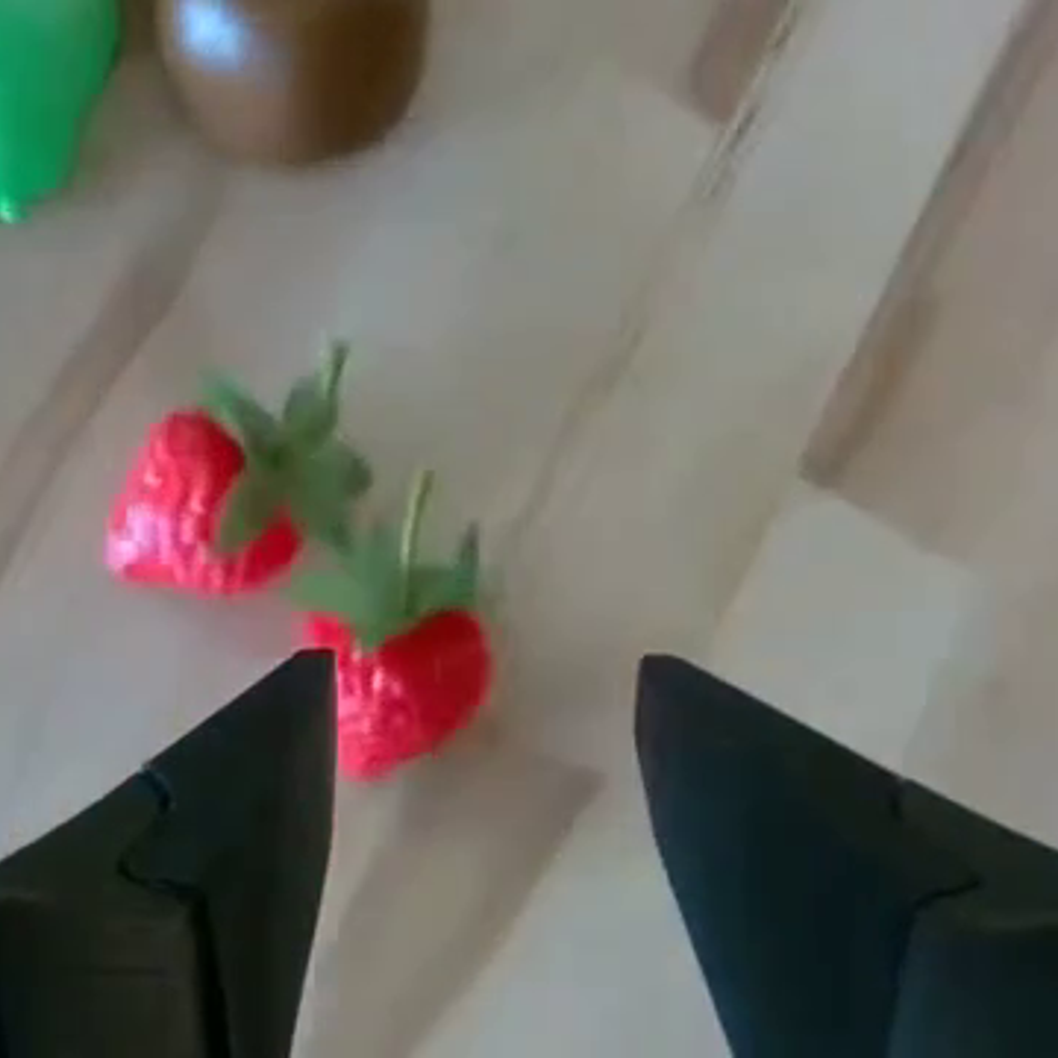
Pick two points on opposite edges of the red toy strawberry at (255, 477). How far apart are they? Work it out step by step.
Actual span: about 4.1 cm
Edges: (110, 518), (350, 451)
Span in pixels = sqrt((350 - 110)^2 + (518 - 451)^2) = 249 px
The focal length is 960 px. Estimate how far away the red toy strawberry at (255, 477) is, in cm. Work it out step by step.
Depth = focal length * actual span / span in pixels = 960 * 4.1 / 249 = 15.8 cm
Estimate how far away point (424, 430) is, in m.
0.179
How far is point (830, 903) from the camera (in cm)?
6.4
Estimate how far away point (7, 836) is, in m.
0.167
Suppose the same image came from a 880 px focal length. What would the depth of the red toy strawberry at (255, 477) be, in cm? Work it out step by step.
Depth = focal length * actual span / span in pixels = 880 * 4.1 / 249 = 14.5 cm
